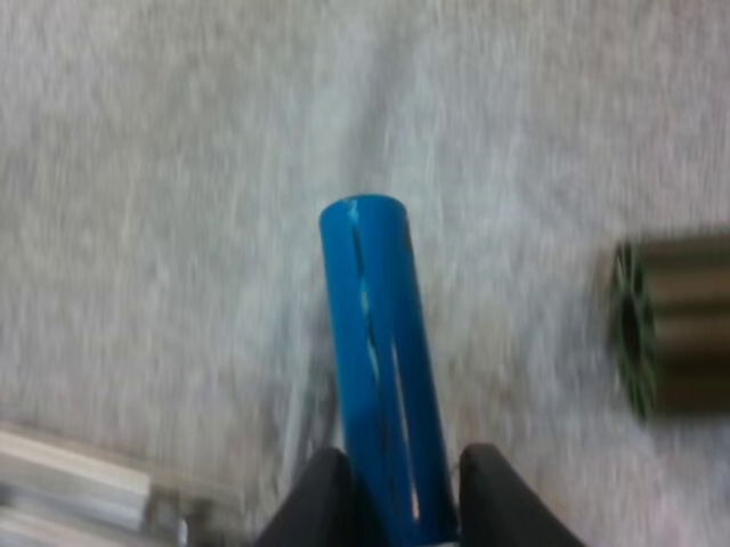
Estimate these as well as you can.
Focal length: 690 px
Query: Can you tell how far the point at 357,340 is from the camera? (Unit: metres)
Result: 0.107 metres.
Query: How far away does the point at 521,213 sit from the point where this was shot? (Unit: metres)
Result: 0.170 metres.
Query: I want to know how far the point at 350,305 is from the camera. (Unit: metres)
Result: 0.109 metres.
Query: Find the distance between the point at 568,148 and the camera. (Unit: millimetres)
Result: 172 millimetres.
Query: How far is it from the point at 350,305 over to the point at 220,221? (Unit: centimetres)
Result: 8.6 centimetres.
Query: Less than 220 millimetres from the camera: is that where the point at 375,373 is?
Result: Yes.
